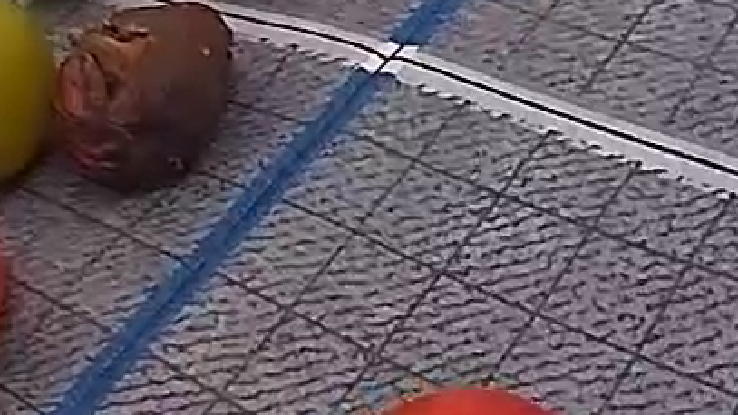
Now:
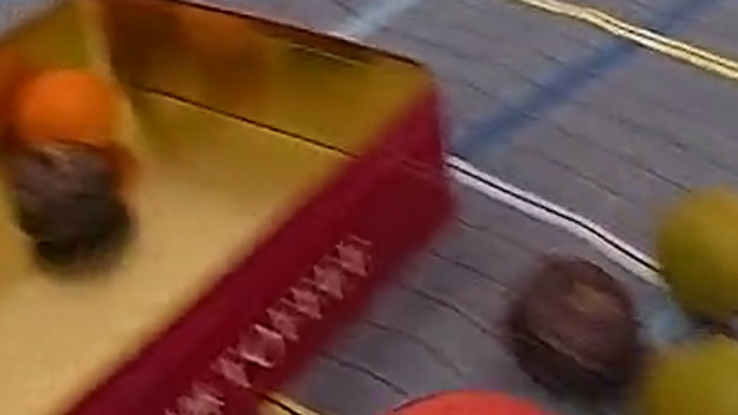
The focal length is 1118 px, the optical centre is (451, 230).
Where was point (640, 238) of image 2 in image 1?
out of view
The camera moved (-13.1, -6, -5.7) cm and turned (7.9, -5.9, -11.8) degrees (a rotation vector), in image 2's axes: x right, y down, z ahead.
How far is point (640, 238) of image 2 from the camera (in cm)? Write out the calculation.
Same point in image 1: out of view, so can't triangulate
Depth ≈ 34.4 cm
